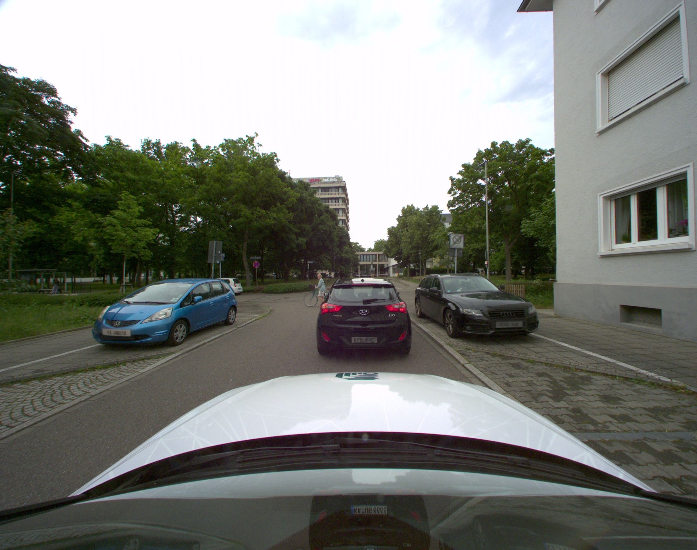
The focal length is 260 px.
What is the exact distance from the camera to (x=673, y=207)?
18.5ft

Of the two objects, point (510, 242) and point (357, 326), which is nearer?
point (357, 326)

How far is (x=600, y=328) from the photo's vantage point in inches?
240

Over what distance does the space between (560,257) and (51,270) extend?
40.2 meters

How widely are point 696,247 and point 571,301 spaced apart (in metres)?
2.99

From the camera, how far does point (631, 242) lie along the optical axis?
6142mm

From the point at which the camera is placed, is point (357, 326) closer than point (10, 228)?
Yes

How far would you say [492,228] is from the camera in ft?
84.7

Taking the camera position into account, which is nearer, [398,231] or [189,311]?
[189,311]

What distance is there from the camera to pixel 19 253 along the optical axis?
24.5 feet

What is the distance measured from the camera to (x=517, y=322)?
5.20 m

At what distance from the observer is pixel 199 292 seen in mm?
7707

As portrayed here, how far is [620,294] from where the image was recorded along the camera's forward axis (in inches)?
241

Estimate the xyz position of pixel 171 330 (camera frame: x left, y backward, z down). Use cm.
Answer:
(409, -587, 128)

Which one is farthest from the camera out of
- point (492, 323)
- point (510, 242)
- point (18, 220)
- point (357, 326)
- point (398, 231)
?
point (398, 231)

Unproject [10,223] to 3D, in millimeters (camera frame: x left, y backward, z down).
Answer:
(9533, -7256, -1383)

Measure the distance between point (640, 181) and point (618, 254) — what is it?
1.62 m

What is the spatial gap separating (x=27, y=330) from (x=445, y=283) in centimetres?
1118

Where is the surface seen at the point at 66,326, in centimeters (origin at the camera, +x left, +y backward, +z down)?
(812, -736, 147)

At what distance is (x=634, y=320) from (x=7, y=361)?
12.9m

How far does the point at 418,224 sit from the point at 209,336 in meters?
40.6

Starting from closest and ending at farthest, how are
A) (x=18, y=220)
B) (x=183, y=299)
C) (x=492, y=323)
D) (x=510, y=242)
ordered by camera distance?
(x=492, y=323) → (x=183, y=299) → (x=18, y=220) → (x=510, y=242)

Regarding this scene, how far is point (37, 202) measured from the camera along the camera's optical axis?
59.5 feet
